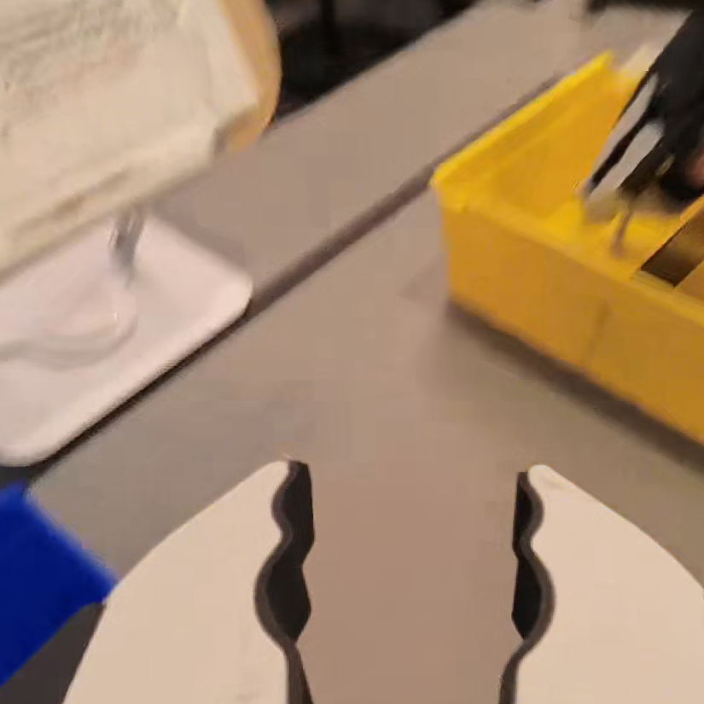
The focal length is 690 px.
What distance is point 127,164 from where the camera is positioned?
43.9cm

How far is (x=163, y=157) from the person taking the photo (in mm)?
450

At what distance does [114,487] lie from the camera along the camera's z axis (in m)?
0.456

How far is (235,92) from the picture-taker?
1.572ft

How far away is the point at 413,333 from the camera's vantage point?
539 mm

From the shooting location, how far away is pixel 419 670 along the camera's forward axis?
35.0 centimetres

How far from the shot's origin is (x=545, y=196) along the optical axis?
2.002 ft
